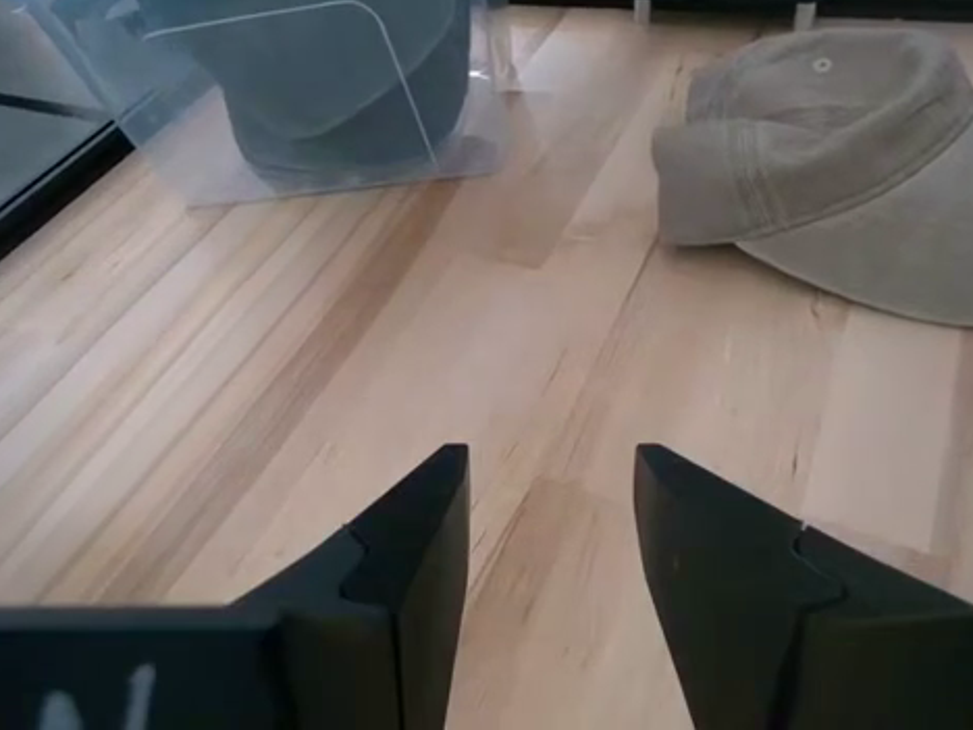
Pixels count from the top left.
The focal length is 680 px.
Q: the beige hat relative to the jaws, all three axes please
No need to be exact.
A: 18 centimeters to the right, 2 centimeters up, 20 centimeters forward.
